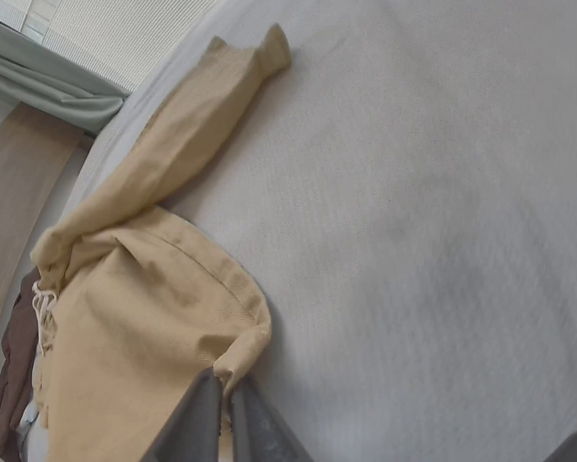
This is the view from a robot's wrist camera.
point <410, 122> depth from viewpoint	9 centimeters
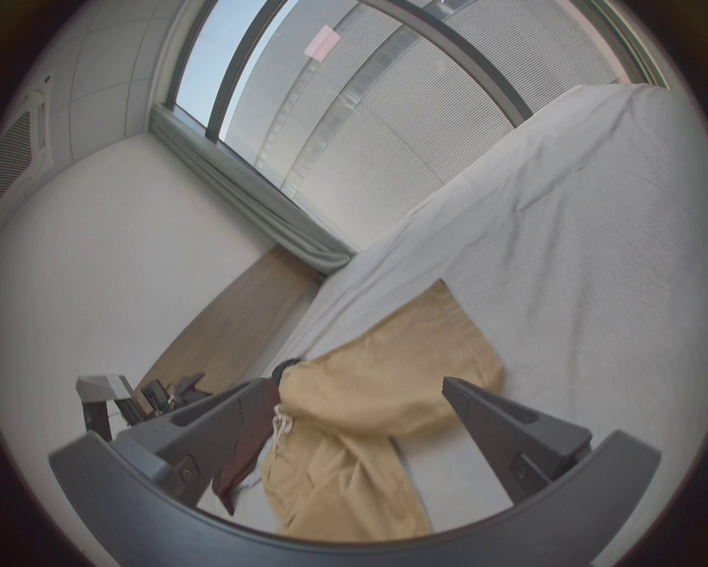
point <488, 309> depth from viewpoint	21 centimeters
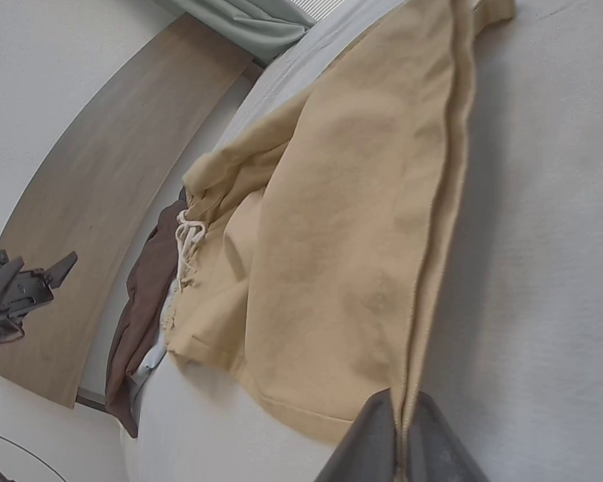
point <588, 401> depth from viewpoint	4 centimeters
